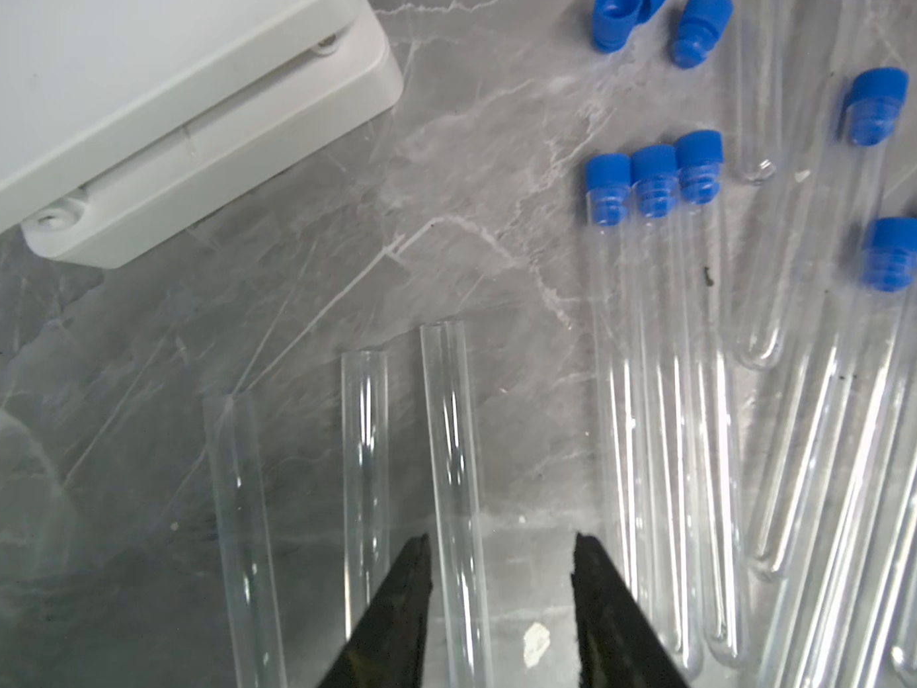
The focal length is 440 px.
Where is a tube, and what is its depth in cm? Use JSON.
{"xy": [227, 411], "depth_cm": 16.6}
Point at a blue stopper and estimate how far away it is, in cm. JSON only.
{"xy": [708, 12], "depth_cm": 15.4}
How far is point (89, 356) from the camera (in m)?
0.173
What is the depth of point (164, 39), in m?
0.122
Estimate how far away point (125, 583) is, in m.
0.163
